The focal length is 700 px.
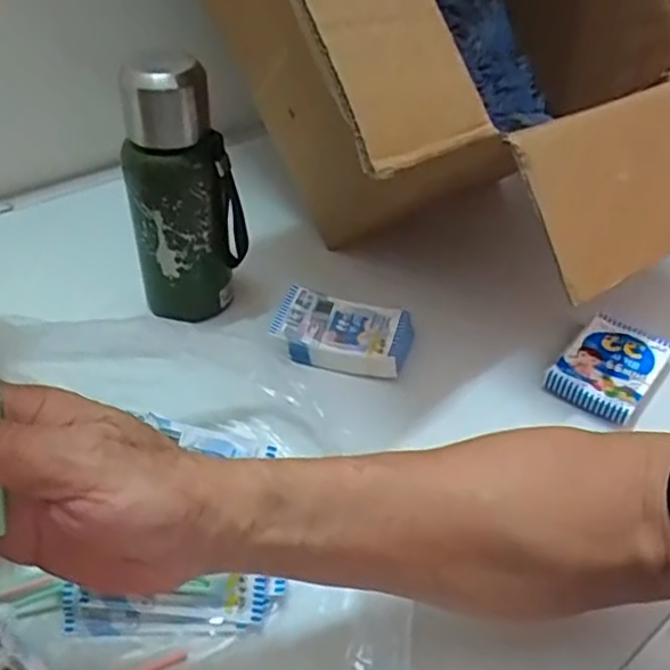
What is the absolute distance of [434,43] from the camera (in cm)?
44.0

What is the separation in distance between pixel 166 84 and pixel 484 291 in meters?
0.426

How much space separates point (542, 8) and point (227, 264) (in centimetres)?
39.6

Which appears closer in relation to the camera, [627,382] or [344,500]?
[344,500]

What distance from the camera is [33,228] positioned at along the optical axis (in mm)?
725

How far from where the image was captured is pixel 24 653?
27.5cm

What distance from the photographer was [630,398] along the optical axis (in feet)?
1.748

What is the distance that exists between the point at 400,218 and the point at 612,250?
207 millimetres

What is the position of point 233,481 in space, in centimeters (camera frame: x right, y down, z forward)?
(-4.3, 6.2, 29.6)

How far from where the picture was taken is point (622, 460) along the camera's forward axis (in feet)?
1.120

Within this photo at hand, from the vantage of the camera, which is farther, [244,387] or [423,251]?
[423,251]

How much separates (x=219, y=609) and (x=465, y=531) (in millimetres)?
163

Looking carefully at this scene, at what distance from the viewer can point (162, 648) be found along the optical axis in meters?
0.386

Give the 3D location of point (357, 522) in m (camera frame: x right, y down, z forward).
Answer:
(0.010, 0.084, 0.312)

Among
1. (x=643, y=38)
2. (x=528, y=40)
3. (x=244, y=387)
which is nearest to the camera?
(x=244, y=387)

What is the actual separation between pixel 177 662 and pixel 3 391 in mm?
195

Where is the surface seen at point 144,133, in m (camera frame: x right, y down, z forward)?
(-0.139, -0.147, 0.507)

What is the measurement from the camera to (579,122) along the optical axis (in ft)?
1.645

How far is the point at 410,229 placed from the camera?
0.729 m

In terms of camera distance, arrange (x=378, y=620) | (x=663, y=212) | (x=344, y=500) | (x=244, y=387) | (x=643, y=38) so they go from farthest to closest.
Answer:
(x=643, y=38), (x=663, y=212), (x=244, y=387), (x=378, y=620), (x=344, y=500)

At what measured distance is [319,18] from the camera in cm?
38.0

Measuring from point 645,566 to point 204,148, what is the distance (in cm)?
39.8

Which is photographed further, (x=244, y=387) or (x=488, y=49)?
(x=488, y=49)
